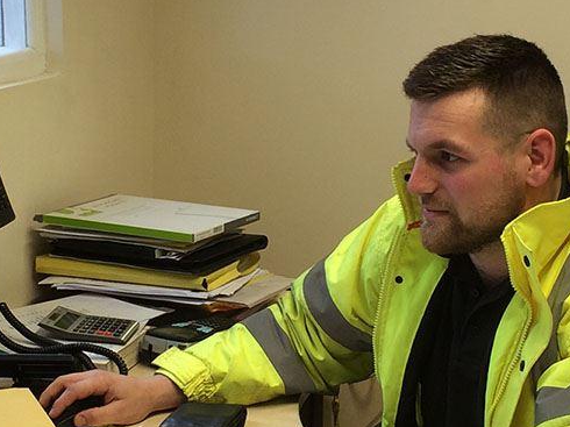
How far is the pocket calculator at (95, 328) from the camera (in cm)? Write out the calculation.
Edges: (42, 319), (133, 337)
True size ≈ 17.1 cm
Apparent size = √((133 − 42)² + (337 − 319)²) = 93 px
Focal length ≈ 1150 px
Depth = focal length × true size / apparent size = 1150 × 17.1 / 93 = 211.5 cm
